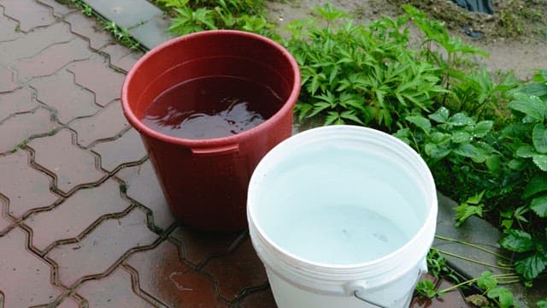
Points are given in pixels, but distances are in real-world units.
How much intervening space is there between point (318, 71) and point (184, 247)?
1062 mm

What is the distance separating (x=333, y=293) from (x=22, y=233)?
4.76 feet

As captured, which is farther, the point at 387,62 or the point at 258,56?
the point at 387,62

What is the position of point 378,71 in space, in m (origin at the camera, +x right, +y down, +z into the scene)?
(0.47, -0.37, 2.47)

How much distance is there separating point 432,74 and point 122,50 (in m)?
1.64

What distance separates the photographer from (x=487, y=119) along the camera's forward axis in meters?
2.44

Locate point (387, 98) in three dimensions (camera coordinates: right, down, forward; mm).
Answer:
(513, -248, 2469)

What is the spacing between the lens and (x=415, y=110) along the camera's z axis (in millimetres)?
2436

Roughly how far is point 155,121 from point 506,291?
1413 mm

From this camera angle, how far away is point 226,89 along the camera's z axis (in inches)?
87.2

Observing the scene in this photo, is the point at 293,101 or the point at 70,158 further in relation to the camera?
the point at 70,158

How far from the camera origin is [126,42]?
3.03 meters

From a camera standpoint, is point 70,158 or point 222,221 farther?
point 70,158

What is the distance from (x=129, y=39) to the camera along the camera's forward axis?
303cm

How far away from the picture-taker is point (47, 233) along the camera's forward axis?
2.26 meters

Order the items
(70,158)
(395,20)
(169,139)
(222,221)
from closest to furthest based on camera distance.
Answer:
(169,139), (222,221), (70,158), (395,20)

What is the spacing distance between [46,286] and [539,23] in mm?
2753

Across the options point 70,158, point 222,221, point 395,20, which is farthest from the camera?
point 395,20

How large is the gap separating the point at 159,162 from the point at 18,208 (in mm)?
833

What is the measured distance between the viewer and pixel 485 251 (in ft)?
6.89

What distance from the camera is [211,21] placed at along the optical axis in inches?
113

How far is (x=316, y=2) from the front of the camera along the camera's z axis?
3.18 meters

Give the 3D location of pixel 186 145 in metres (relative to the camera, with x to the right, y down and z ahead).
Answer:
(-0.28, -0.03, 1.77)
